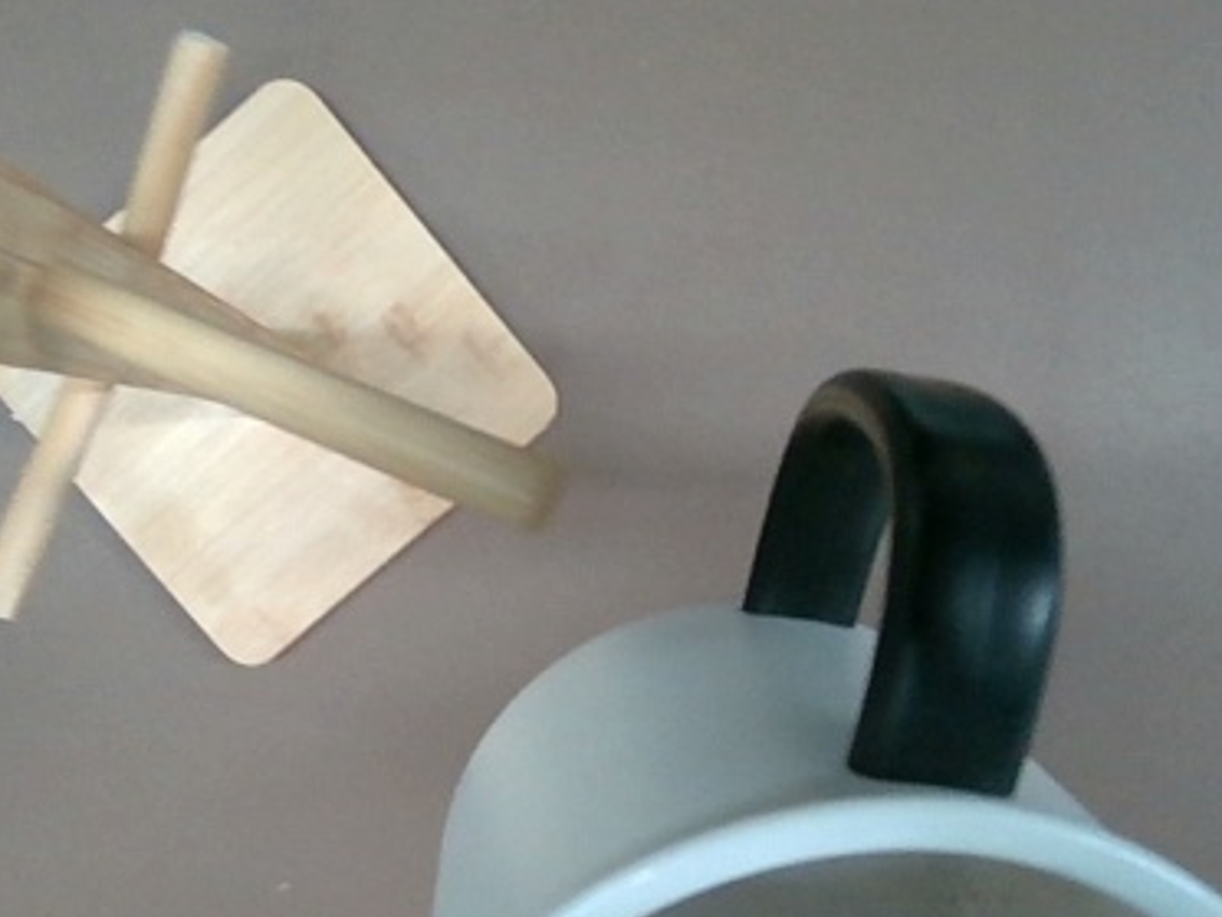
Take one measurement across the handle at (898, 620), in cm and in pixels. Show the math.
Real size: about 3.9 cm
Edges: (864, 774), (951, 386)
Size in pixels = sqrt((951 - 864)^2 + (774 - 386)^2) = 398 px
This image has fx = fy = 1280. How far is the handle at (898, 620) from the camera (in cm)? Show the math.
Depth = focal length * real size / size in pixels = 1280 * 3.9 / 398 = 12.5 cm
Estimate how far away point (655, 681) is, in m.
0.155
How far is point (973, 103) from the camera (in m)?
0.480
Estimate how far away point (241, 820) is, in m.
0.503
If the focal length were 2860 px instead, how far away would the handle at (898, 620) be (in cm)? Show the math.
Depth = focal length * real size / size in pixels = 2860 * 3.9 / 398 = 28.0 cm
